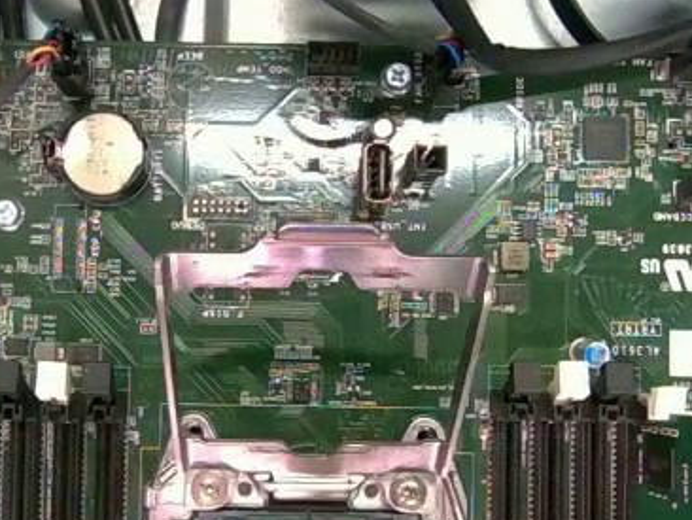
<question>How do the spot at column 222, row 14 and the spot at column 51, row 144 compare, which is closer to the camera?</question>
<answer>The spot at column 51, row 144</answer>
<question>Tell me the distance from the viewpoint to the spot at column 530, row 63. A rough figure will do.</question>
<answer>18 centimetres</answer>
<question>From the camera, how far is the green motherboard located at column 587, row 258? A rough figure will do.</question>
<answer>19 centimetres</answer>
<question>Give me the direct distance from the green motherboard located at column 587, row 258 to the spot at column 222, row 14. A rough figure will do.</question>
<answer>11 centimetres</answer>
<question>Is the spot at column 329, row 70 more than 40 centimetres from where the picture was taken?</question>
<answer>No</answer>
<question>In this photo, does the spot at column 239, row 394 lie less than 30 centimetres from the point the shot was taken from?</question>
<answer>Yes</answer>
